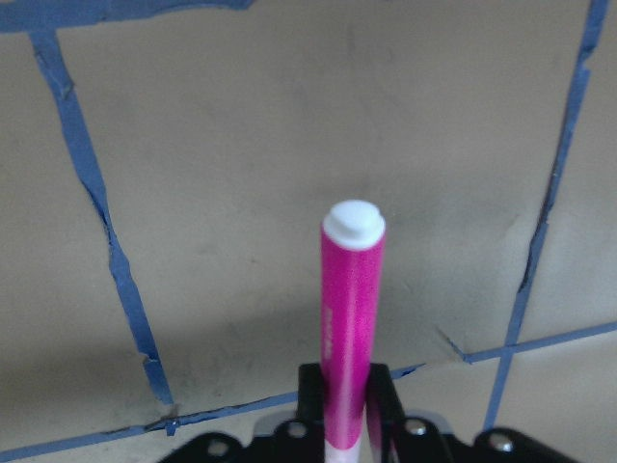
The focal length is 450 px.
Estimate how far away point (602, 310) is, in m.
0.32
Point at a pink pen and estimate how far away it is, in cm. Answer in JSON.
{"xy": [354, 226], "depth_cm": 9.5}
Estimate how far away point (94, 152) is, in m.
0.19
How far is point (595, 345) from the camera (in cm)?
34.3
